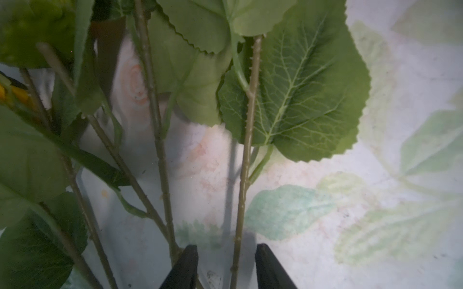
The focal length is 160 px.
the stem seen at (251, 91) horizontal side vs hand: Right
Euclidean distance to the broad serrated leaf seen at (312, 95) from fingertips: 88 millimeters
gripper advance needed to reach the stem seen at (251, 91): 19 millimeters
